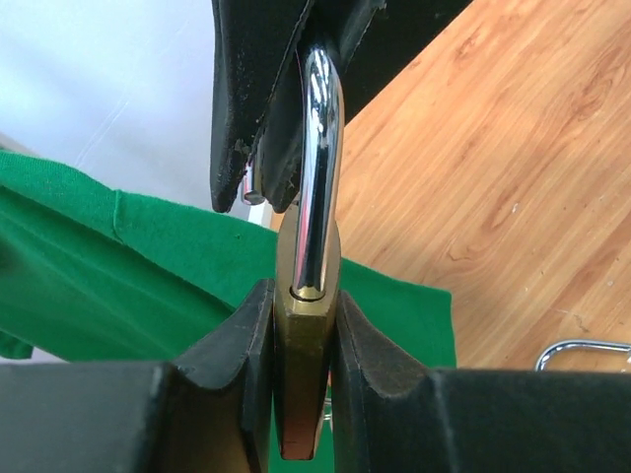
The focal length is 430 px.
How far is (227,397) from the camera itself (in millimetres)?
43

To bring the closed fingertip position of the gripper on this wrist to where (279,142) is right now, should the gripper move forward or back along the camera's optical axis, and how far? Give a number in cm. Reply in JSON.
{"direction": "back", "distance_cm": 5.4}

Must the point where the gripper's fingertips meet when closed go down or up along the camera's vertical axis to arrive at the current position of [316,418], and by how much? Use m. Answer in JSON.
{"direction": "down", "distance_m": 0.027}

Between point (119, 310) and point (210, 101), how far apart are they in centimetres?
43.3

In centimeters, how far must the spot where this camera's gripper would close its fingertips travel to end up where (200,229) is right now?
4.5

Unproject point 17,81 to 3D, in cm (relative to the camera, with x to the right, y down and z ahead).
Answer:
(-33.2, -17.3, 46.4)

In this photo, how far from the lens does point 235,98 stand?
3.15 inches

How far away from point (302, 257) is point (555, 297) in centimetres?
30.4

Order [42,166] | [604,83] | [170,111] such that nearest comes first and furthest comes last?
[42,166]
[604,83]
[170,111]

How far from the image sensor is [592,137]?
370 mm

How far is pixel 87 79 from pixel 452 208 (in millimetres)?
441

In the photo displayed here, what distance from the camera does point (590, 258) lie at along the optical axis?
0.324 meters

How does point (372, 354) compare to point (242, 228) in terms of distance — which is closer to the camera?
point (372, 354)

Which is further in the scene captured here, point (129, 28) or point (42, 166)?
point (129, 28)

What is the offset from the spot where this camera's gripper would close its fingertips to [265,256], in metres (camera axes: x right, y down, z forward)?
(-0.016, -0.012, 0.019)

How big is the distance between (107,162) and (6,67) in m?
0.143

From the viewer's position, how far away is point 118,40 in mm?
495

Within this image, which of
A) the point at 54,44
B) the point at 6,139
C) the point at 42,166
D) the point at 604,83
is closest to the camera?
the point at 42,166

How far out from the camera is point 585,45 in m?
0.420

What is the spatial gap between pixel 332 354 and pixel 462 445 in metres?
0.071

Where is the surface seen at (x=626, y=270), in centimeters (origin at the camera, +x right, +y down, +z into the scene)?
(22.2, 2.4, 30.5)

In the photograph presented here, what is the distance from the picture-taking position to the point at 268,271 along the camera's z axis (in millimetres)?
169

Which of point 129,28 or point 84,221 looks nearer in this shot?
point 84,221

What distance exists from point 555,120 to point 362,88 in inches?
15.23

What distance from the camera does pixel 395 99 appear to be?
57.4 centimetres

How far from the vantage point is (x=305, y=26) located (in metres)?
0.079

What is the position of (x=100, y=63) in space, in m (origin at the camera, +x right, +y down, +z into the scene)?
(-0.254, -0.204, 0.495)
